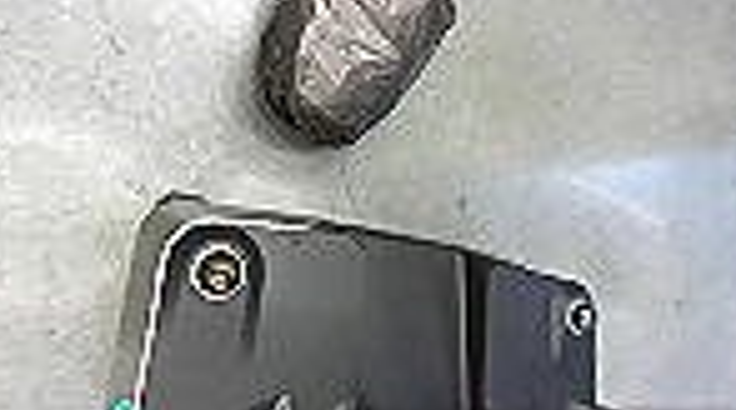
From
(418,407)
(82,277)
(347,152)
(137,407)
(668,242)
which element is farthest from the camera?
(668,242)

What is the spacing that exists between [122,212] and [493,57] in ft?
2.678

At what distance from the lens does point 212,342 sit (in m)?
0.448

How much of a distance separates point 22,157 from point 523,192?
37.88 inches

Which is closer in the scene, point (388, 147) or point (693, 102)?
point (388, 147)

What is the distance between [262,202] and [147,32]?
1.029ft

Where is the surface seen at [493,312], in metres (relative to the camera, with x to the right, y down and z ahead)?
(0.172, 0.149, 0.632)

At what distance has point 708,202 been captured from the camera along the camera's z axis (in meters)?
1.467

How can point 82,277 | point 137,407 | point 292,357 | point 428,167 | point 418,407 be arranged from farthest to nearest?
point 428,167 > point 82,277 > point 418,407 > point 292,357 > point 137,407

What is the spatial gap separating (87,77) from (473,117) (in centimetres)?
72.8

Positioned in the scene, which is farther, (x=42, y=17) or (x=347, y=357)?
(x=42, y=17)

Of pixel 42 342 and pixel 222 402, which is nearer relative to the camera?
pixel 222 402

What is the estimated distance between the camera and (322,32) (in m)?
0.604

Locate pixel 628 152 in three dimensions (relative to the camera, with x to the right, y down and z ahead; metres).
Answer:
(0.706, -0.142, 1.265)

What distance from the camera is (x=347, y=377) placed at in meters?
0.508

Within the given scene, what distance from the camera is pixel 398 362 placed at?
58.1cm

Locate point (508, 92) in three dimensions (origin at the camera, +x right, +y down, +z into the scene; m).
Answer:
(0.318, -0.256, 1.053)

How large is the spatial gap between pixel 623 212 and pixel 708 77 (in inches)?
23.09

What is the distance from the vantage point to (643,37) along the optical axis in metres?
1.298

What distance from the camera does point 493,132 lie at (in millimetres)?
1031

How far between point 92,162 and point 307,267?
0.394 meters

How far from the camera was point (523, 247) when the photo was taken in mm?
1075

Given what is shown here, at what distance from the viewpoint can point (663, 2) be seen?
1341 millimetres
